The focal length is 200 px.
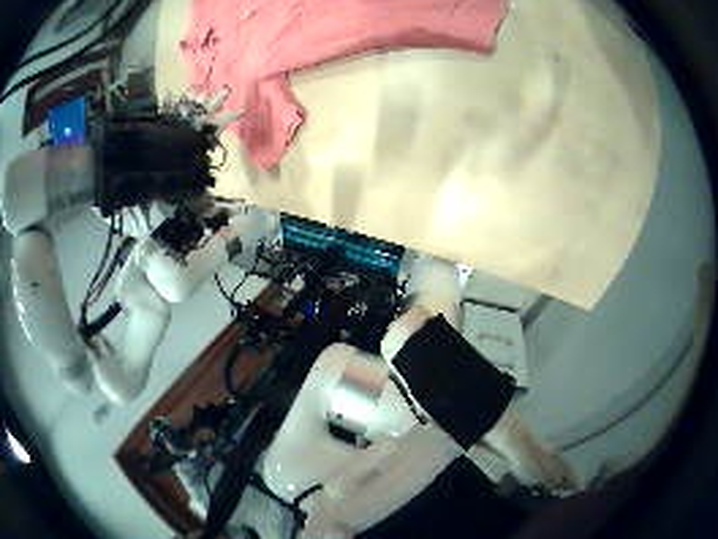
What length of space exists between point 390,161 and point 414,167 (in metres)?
0.037

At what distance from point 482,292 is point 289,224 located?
1209 mm

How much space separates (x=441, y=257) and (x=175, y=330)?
6.811ft

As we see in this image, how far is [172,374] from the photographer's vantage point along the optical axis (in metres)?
1.127

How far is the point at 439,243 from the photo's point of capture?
0.332 meters

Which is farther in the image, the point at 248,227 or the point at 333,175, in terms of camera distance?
the point at 248,227

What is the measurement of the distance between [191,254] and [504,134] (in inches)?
21.52

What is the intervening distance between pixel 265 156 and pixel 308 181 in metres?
0.100

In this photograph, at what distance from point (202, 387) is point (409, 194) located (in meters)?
1.866

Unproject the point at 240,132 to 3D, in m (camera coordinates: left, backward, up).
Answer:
(0.229, -0.308, 0.269)

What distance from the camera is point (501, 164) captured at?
222mm

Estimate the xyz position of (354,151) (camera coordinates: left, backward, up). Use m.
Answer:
(0.004, -0.287, 0.183)

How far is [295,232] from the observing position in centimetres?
51.2

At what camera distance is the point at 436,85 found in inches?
7.54

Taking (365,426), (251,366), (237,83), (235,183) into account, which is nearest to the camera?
(365,426)

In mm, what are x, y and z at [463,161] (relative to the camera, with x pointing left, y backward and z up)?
(-146, -242, 143)

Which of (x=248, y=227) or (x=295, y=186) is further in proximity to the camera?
(x=248, y=227)

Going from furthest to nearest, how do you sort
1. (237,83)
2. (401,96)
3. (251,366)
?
(251,366) → (237,83) → (401,96)

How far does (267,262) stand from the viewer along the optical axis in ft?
1.950

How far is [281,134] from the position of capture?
0.960ft

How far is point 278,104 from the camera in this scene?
253 mm

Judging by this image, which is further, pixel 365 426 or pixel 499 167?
pixel 499 167

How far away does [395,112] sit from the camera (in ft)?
0.762
